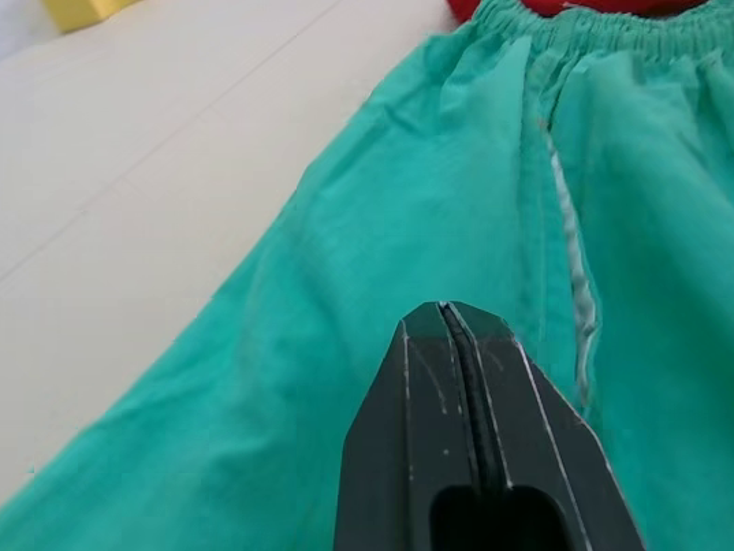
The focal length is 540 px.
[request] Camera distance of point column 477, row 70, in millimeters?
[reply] About 216mm
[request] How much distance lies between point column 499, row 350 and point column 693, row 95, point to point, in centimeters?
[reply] About 15.7cm
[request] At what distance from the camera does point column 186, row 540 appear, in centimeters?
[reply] About 10.4cm
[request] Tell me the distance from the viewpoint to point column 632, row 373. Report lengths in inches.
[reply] About 4.4in
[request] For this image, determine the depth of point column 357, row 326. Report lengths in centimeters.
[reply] About 13.0cm
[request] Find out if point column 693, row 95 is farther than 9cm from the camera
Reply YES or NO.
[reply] YES
